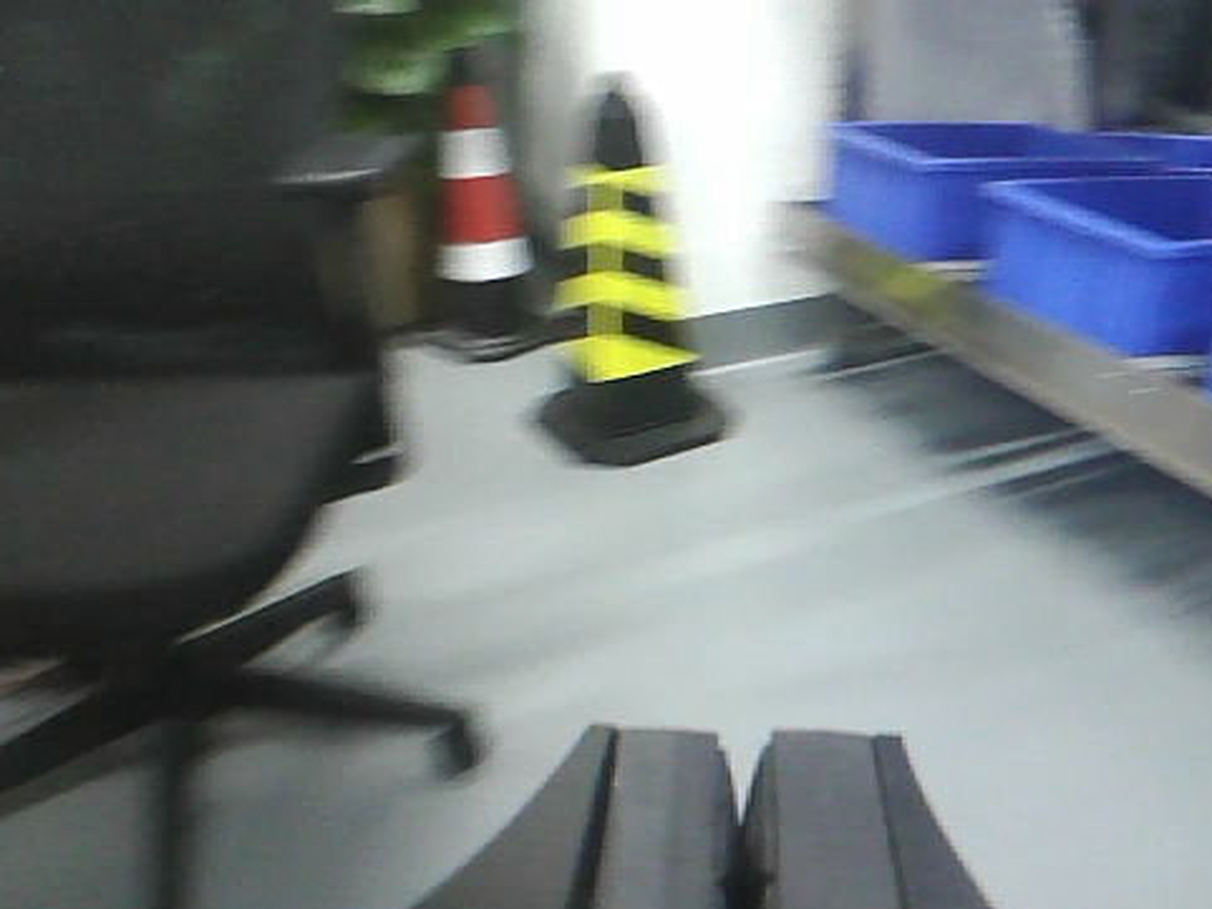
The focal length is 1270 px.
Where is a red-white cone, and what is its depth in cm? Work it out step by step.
Pixel: (485, 258)
Endpoints: (488, 86), (488, 358)
Size in the image = 358 - 86 = 272 px
Actual size: about 50.5 cm
Distance from the camera = focal length * actual size / size in the image = 1270 * 50.5 / 272 = 235.8 cm
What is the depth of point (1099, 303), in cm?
160.7
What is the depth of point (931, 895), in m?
0.10
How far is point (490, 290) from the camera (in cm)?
246.3
